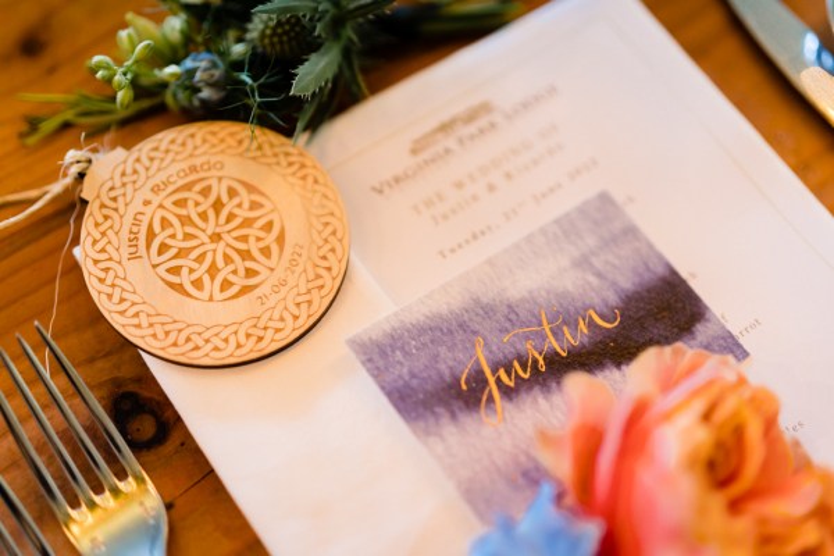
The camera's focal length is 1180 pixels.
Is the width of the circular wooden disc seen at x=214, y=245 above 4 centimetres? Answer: Yes
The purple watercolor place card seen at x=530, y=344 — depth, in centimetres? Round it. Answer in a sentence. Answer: The distance between the lens and the purple watercolor place card seen at x=530, y=344 is 33 centimetres.
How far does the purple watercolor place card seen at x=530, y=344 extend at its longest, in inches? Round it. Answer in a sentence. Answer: Physically, the purple watercolor place card seen at x=530, y=344 is about 3 inches in length.
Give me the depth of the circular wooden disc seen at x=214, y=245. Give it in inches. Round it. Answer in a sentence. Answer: Along the camera's viewing axis, the circular wooden disc seen at x=214, y=245 is 13 inches out.
